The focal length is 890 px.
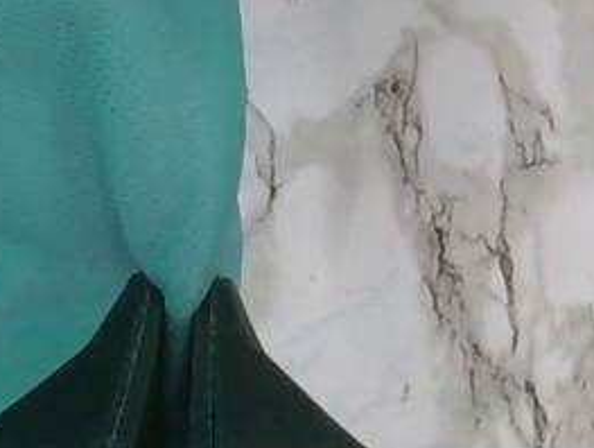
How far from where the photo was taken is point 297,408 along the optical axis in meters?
0.09

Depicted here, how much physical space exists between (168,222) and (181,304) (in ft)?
0.04

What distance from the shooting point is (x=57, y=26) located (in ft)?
0.44

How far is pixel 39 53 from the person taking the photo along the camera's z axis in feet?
0.45

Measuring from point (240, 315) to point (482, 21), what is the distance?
5.28 inches

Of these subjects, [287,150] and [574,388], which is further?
[574,388]

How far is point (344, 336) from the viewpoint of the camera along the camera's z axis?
22.4cm

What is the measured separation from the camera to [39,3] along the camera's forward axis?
0.13 meters

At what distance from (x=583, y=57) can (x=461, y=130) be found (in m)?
0.04

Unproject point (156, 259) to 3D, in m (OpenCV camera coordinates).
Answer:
(-0.021, 0.005, 0.132)

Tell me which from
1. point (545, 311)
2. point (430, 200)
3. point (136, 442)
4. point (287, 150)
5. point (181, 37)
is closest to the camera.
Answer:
point (136, 442)

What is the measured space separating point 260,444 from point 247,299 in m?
0.13

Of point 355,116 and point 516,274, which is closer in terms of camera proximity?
point 355,116

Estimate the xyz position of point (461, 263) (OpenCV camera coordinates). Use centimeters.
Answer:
(4.3, 1.0, 23.7)

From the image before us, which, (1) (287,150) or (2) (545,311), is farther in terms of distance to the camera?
(2) (545,311)

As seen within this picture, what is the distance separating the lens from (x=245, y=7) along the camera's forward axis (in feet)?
0.65

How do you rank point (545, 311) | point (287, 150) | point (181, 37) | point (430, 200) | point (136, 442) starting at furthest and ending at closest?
point (545, 311) > point (430, 200) > point (287, 150) > point (181, 37) > point (136, 442)

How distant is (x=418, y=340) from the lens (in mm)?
235

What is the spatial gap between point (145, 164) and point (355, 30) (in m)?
0.10

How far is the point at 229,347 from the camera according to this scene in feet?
0.36

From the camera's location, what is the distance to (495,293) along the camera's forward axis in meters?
0.24

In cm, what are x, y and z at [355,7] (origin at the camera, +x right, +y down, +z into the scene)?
(1.4, -5.2, 21.1)

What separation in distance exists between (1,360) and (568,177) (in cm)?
15.8
